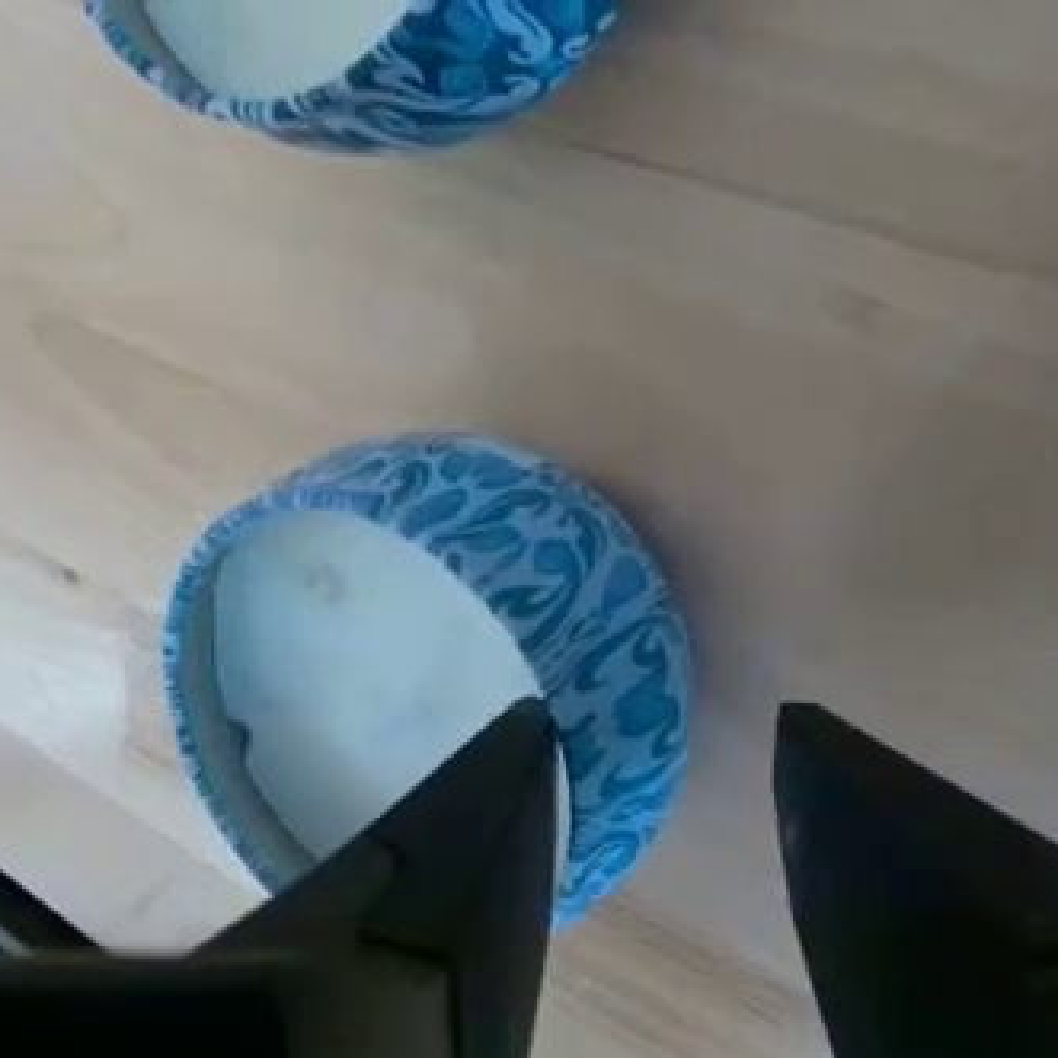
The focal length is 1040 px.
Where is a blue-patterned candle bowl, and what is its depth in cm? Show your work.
Position in the image: (340, 672)
Edges: (163, 636), (689, 701)
Size in the image = √((689 - 163)² + (701 - 636)²) = 530 px
True size ≈ 6.7 cm
Depth = focal length × true size / size in the image = 1040 × 6.7 / 530 = 13.1 cm
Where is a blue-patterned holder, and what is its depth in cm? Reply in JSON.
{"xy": [474, 59], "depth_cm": 9.5}
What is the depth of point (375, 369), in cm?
14.4
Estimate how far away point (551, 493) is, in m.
0.120
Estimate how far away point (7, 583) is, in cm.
20.4
